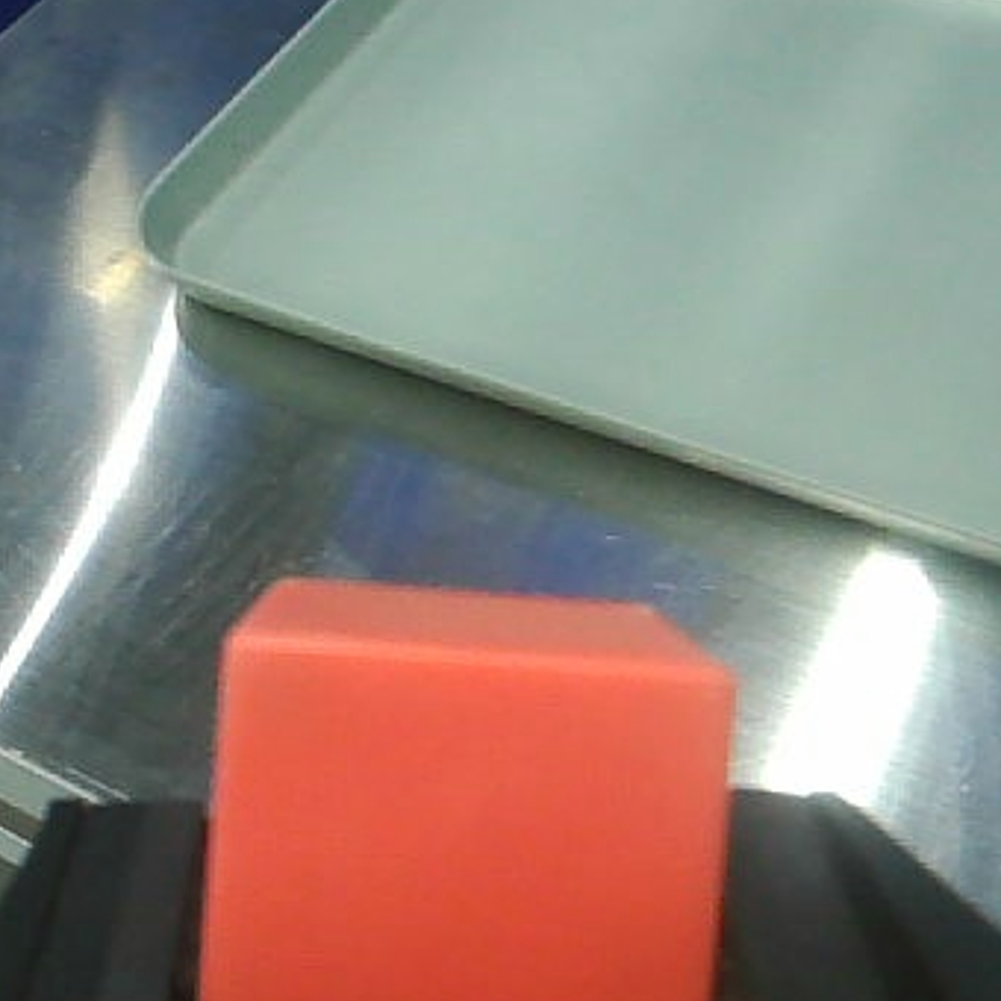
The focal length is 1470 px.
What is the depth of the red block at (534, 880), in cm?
9.5
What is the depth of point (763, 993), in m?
0.090
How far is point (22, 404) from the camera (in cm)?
41.2
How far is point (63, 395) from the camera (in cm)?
41.2
